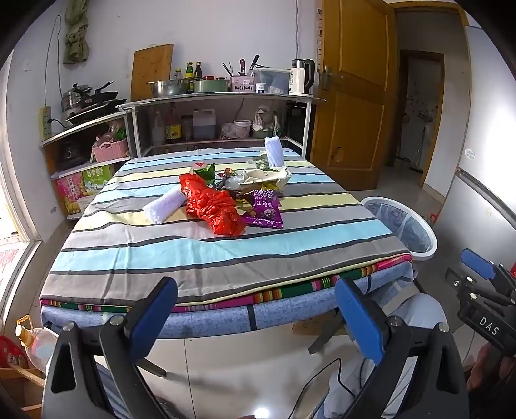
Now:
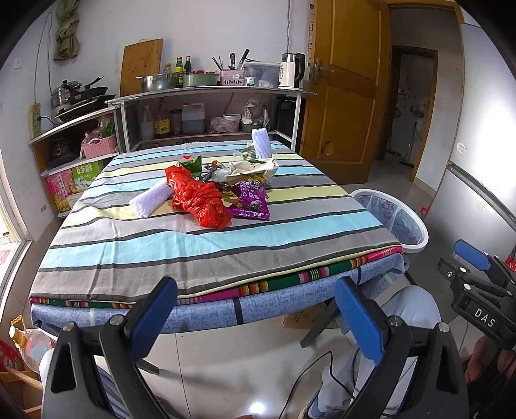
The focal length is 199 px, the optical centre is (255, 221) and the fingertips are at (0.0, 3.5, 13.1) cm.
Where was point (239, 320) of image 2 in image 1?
[252, 327]
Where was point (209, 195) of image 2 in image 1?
[224, 203]
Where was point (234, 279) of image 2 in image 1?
[249, 287]
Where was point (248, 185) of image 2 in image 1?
[262, 194]
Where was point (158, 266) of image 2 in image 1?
[173, 272]
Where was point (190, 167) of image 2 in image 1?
[204, 174]
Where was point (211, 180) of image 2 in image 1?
[225, 188]
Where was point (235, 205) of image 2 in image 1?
[249, 213]
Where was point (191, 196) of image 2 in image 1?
[206, 204]
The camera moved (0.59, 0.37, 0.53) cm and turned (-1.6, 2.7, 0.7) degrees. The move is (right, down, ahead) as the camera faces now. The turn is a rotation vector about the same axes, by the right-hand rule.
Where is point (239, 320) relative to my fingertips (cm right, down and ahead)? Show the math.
Same point in image 1: (252, 327)
Lens distortion: too large to triangulate
Depth ≈ 18.6 cm
Right of the camera ≈ -1.6 cm
Down from the camera ≈ 10.2 cm
Offset = (right, down, depth) − fingertips = (-1.6, 10.2, 18.6) − (0.0, 3.5, 13.1) = (-1.6, 6.7, 5.5) cm
Between the fingers? no
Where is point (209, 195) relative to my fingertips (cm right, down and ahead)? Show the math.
Same point in image 1: (224, 203)
Lens distortion: small
Corrected for the turn = (224, 203) rotated by (1.6, -2.7, -0.7) degrees = (214, 198)
Disparity in x = 214 − 209 = 5 px, too small to triangulate
Depth ≈ 26.3 cm
Right of the camera = (x − centre x) × depth / focal length = (209 − 255) × 26.3 / 199 = -6.1 cm
Down from the camera = (y − centre y) × depth / focal length = (195 − 221) × 26.3 / 199 = -3.4 cm
Offset = (right, down, depth) − fingertips = (-6.1, -3.4, 26.3) − (0.0, 3.5, 13.1) = (-6.1, -6.9, 13.2) cm
Between the fingers? no
